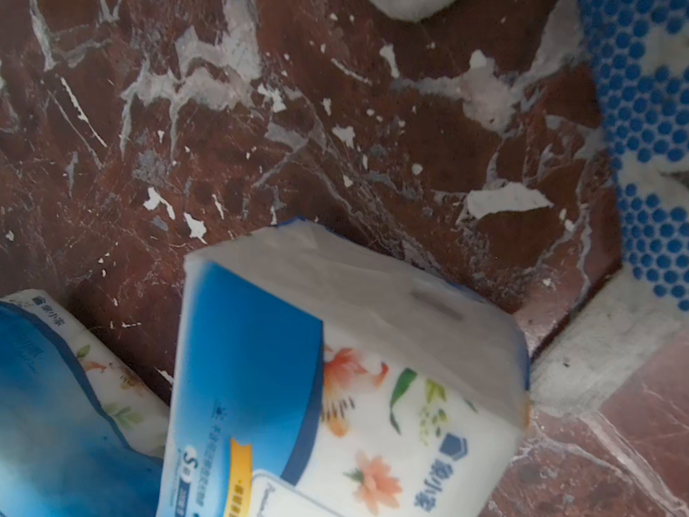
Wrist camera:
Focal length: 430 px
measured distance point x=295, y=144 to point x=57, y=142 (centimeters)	12.8
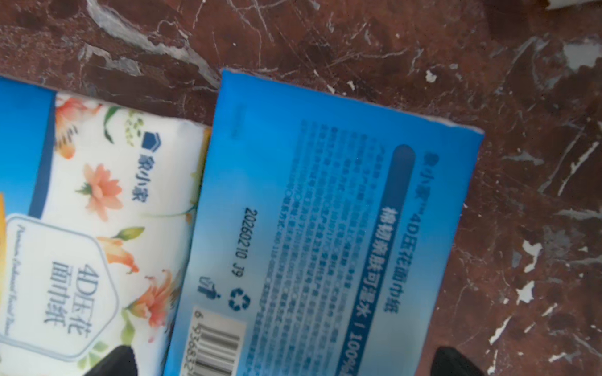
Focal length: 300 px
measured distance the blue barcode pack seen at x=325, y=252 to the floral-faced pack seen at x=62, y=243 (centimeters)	8.9
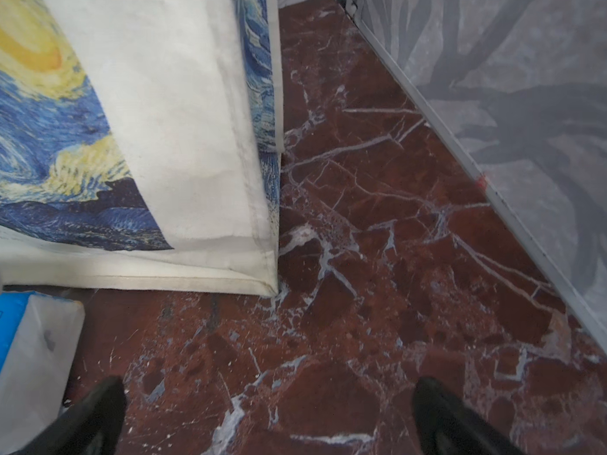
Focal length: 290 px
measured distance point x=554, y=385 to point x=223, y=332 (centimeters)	25.0
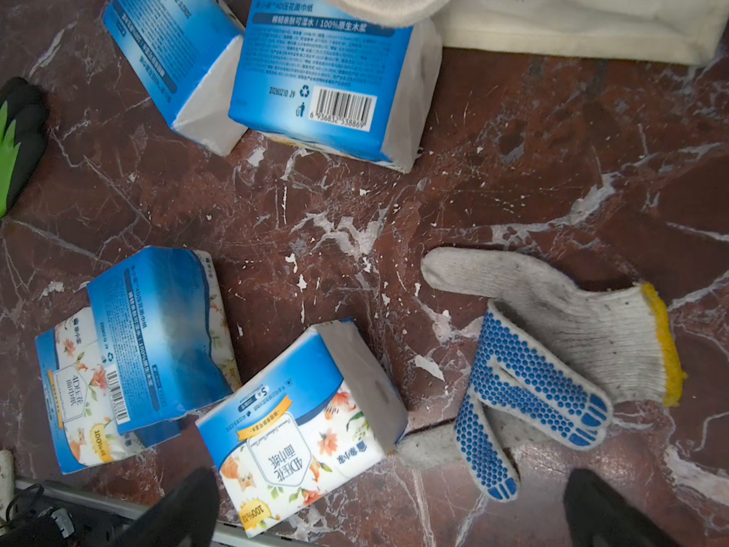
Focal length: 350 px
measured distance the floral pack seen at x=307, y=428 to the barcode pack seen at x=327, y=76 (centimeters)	21.5
